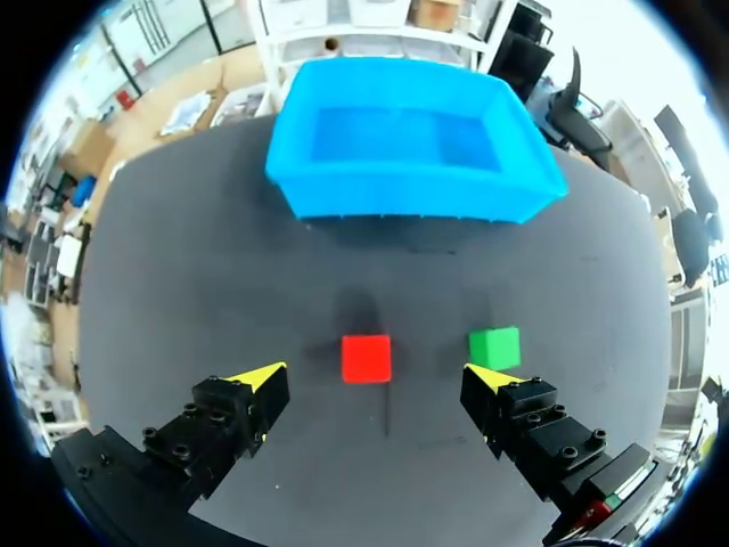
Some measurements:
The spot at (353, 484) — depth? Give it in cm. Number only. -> 14.6
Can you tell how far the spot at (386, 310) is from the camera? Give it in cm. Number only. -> 18.3
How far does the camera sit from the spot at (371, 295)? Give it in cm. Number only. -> 18.5
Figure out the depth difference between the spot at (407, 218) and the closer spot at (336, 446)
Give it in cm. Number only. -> 4.7
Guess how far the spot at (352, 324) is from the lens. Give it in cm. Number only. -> 17.9
